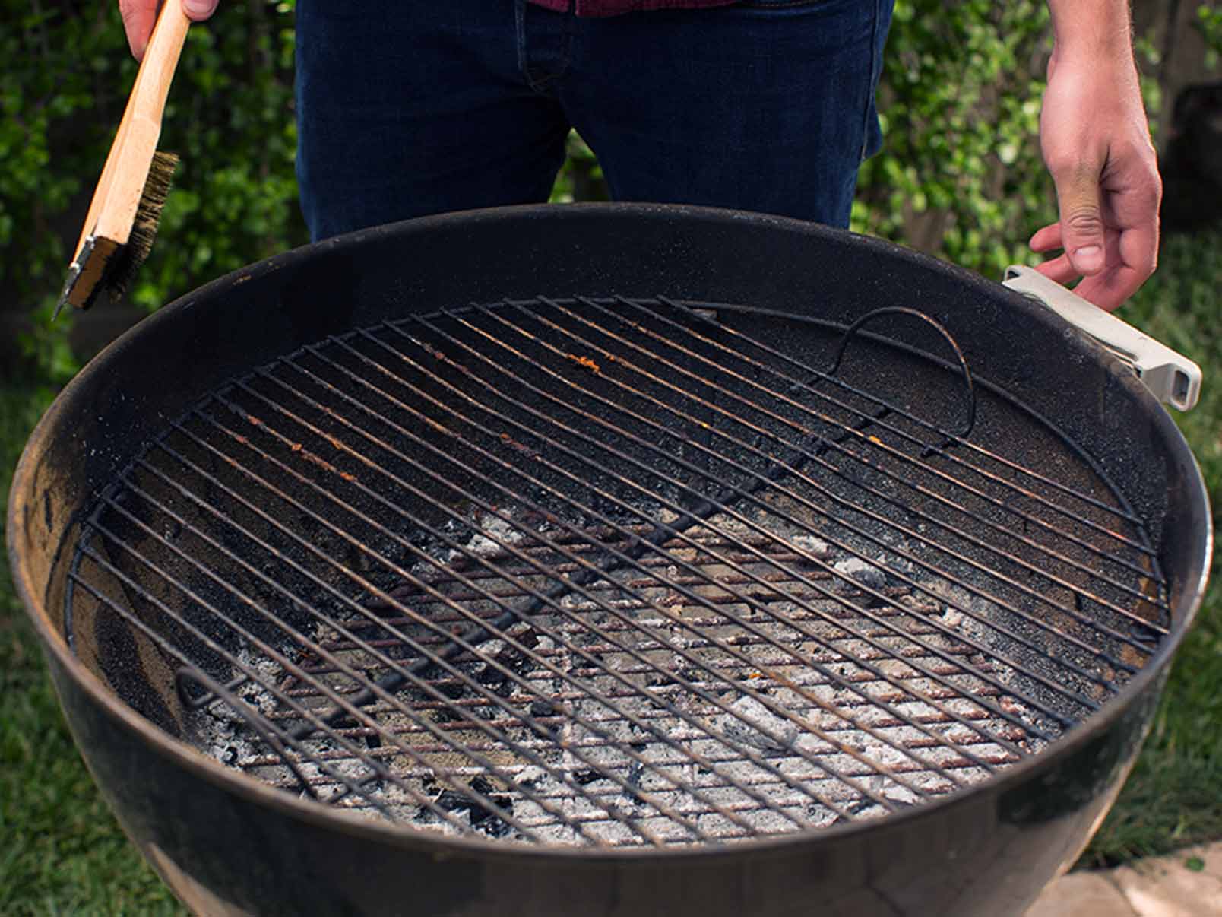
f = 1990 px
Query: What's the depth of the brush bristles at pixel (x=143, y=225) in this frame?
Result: 110.2 cm
